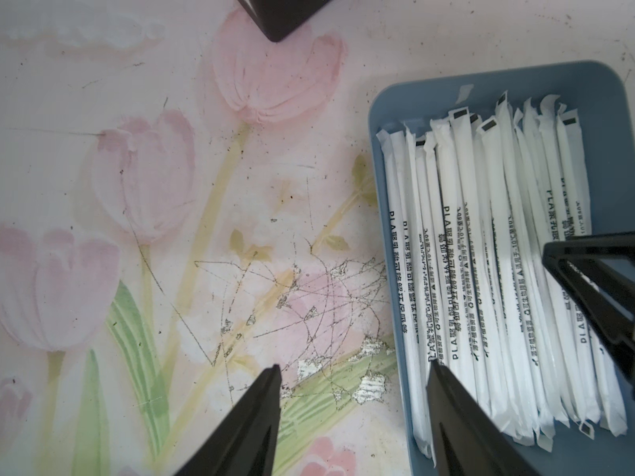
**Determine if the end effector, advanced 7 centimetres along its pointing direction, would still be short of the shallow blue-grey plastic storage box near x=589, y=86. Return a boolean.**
True

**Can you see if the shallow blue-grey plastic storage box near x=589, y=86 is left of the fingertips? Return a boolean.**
False

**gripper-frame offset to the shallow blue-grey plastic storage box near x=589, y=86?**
Right 17.6 centimetres, then up 9.0 centimetres, then forward 16.3 centimetres

